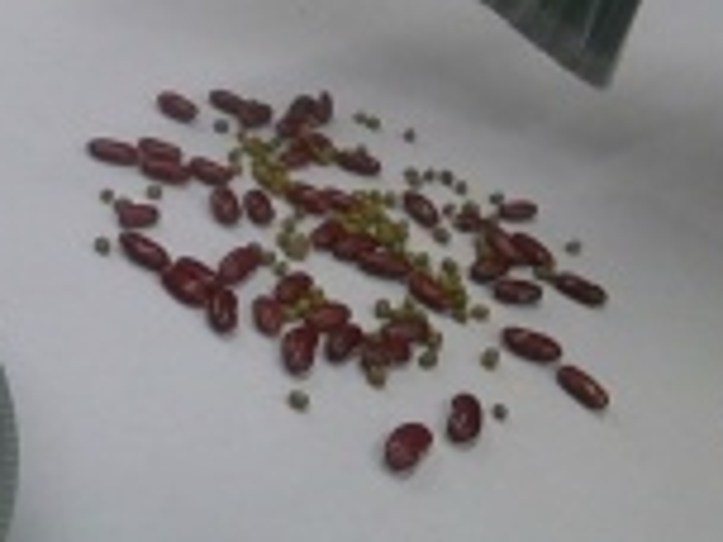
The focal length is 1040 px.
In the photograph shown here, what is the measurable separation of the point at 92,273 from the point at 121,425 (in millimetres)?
55

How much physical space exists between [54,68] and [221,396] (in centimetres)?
16.2

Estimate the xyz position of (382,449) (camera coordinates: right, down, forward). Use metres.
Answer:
(0.004, 0.043, 0.263)

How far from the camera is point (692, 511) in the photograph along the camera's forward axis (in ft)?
0.922

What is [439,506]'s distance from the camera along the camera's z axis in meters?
0.255

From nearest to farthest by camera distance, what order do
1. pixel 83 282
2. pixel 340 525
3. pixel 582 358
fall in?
pixel 340 525 → pixel 83 282 → pixel 582 358

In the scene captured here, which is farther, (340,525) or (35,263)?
(35,263)

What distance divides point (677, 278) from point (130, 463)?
0.673 feet

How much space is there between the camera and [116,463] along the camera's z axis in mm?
232

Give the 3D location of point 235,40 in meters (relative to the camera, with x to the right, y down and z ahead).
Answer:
(-0.051, -0.093, 0.414)

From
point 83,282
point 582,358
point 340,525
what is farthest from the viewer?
point 582,358

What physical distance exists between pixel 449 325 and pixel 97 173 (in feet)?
0.379

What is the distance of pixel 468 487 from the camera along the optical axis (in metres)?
0.263

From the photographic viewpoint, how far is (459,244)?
0.344m

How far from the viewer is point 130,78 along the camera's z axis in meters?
0.369

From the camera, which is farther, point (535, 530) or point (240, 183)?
point (240, 183)

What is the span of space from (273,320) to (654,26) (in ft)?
1.115

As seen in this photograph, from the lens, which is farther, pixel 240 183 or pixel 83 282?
pixel 240 183

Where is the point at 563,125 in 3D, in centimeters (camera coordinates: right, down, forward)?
(7.6, -5.8, 43.2)

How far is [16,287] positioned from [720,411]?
196 millimetres

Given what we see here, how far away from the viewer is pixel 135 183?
319 millimetres

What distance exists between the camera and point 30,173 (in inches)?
12.03

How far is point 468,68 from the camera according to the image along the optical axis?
452 mm
